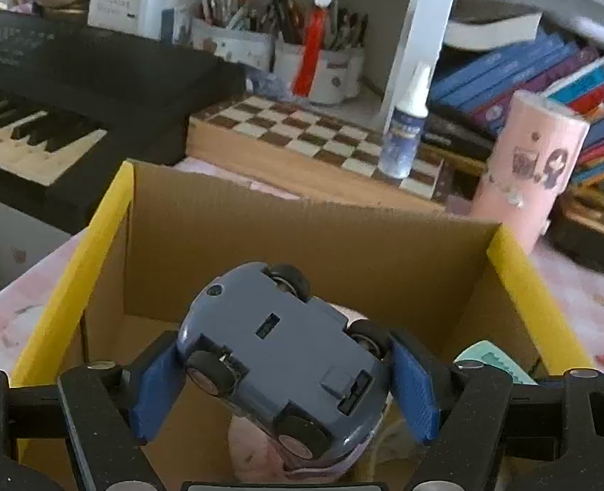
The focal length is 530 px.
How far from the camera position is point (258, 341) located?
128mm

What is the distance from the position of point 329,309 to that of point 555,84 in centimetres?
61.6

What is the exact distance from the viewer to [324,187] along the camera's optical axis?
0.525 metres

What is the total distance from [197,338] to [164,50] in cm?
63.8

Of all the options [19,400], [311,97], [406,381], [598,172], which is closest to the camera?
[19,400]

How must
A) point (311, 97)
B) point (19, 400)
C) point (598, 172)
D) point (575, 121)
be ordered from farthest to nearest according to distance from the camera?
point (311, 97), point (598, 172), point (575, 121), point (19, 400)

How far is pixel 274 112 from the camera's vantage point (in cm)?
60.8

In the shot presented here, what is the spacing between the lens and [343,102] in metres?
0.816

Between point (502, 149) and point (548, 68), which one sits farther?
point (548, 68)

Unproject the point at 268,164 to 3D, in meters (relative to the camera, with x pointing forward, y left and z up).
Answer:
(0.535, 0.034, 0.084)

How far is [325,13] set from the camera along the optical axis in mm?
594

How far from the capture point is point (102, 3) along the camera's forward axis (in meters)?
0.754

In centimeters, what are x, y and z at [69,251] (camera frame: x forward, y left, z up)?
(38.2, 18.1, -0.6)

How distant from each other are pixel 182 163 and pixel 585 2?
612mm

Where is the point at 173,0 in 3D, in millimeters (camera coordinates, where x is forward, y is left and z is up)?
(756, 204, 390)

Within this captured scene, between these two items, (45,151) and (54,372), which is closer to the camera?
(54,372)

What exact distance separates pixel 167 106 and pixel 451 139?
350 mm

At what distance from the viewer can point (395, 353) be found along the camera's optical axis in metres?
0.131

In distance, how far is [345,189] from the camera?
0.518 meters

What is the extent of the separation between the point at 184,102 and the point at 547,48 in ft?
1.528

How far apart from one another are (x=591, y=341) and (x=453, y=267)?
0.718ft

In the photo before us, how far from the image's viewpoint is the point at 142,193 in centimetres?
29.2

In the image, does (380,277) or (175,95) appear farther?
(175,95)
